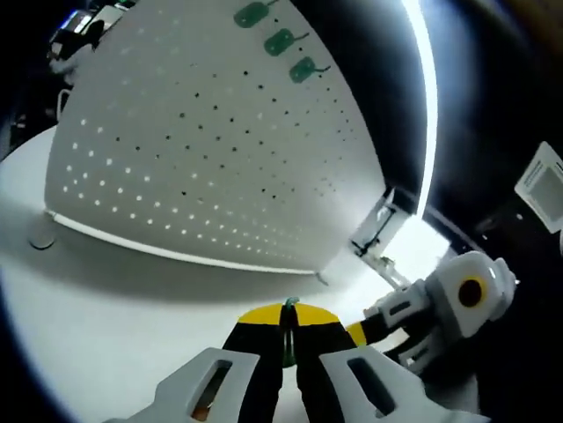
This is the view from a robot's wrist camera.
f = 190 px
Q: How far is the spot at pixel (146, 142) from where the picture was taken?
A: 0.140 m.
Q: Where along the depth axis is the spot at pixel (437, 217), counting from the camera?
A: 3.744 m.
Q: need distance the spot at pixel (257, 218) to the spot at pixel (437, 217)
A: 5.344 m.
